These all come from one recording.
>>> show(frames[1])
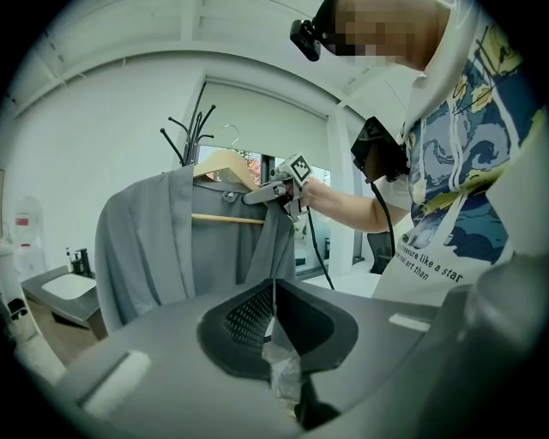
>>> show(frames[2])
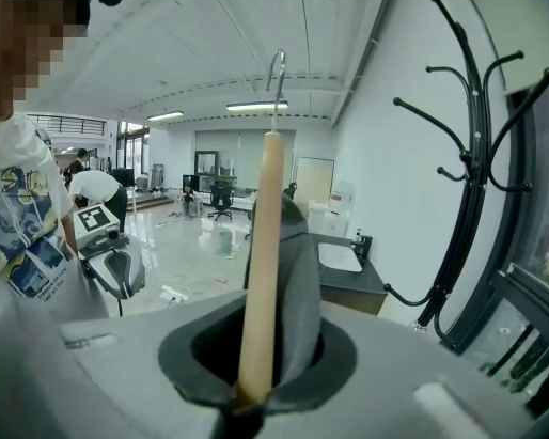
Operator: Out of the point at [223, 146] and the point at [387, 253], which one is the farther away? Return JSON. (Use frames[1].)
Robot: {"answer": "point at [387, 253]"}
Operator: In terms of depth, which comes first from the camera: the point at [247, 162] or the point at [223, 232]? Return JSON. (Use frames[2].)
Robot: {"answer": "point at [223, 232]"}
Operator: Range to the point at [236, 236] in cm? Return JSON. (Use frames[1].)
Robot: {"answer_cm": 28.3}
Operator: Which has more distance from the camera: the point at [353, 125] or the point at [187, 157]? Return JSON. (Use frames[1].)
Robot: {"answer": "point at [353, 125]"}
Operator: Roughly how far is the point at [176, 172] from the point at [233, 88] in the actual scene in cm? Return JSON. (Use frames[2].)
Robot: {"answer_cm": 342.2}
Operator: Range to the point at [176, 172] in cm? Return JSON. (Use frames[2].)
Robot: {"answer_cm": 455.3}
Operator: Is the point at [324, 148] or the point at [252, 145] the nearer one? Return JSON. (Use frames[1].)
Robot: {"answer": "point at [252, 145]"}
